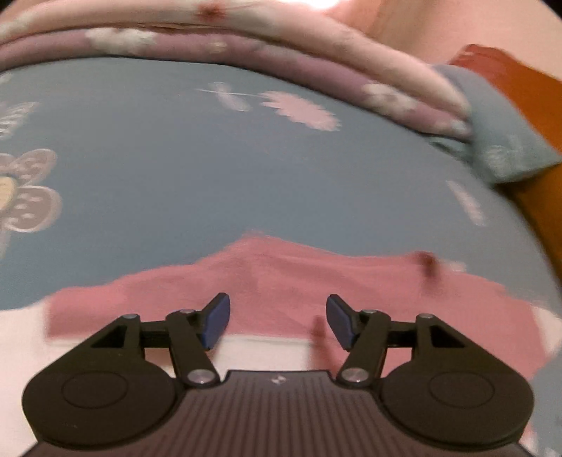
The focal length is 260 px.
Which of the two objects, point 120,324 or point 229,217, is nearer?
point 120,324

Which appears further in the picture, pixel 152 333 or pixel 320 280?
pixel 320 280

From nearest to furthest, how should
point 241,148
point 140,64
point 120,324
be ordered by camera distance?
point 120,324, point 241,148, point 140,64

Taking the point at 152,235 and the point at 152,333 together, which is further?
the point at 152,235

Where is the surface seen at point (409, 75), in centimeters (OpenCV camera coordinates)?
(36.4, -44.5, 55.4)

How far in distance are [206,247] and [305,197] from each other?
0.124 meters

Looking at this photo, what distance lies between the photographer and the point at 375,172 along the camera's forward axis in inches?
14.52

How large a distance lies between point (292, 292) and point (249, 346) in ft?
0.171

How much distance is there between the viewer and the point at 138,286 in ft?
0.475

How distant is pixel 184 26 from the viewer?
0.426 metres

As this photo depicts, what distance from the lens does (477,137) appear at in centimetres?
63.4

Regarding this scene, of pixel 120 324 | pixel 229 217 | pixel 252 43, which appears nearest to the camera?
pixel 120 324

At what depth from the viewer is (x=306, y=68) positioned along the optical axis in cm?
52.2

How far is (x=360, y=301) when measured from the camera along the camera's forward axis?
203mm

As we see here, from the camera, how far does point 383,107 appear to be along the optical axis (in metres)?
0.591

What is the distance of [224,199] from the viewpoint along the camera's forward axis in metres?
0.231

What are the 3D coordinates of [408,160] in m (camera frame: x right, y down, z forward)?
(0.265, -0.155, 0.466)

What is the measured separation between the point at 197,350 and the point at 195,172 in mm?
204

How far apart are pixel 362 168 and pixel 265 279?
25.8 cm

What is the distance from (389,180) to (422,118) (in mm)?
441

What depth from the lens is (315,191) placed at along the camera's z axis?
284mm

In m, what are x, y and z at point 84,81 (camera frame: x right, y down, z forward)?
(-0.347, -0.279, 0.310)

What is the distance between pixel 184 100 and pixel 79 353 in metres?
0.379
